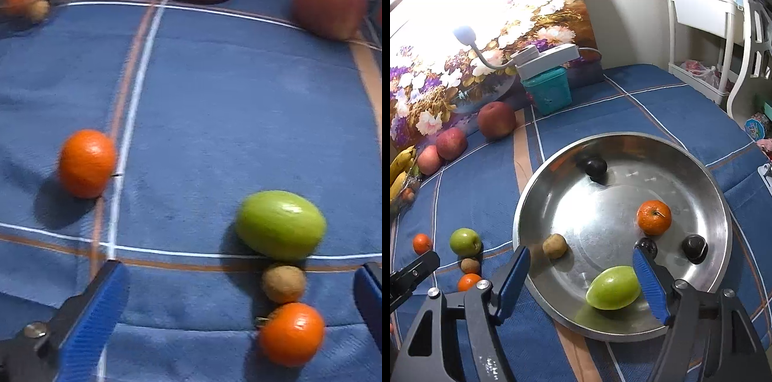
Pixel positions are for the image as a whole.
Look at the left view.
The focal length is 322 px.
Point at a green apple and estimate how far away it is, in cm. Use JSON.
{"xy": [281, 231], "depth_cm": 16.7}
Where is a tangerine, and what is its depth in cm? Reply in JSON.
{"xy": [291, 333], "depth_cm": 14.4}
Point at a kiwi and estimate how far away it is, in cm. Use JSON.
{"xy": [283, 283], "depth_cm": 16.3}
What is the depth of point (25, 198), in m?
0.17
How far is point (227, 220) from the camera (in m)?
0.19
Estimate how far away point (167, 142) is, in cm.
20.9
